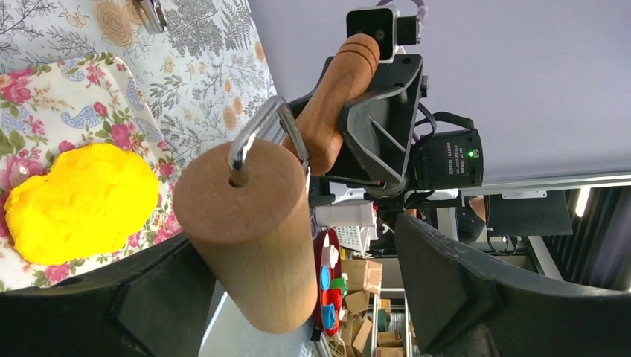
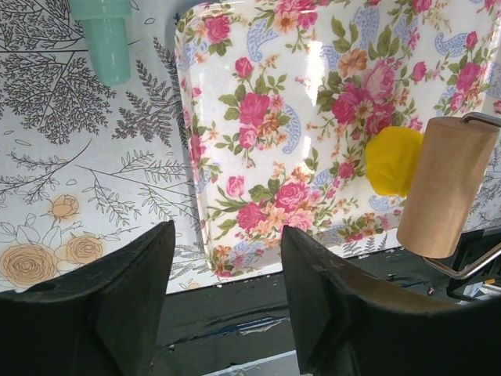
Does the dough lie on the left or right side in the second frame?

right

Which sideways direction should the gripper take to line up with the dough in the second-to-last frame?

left

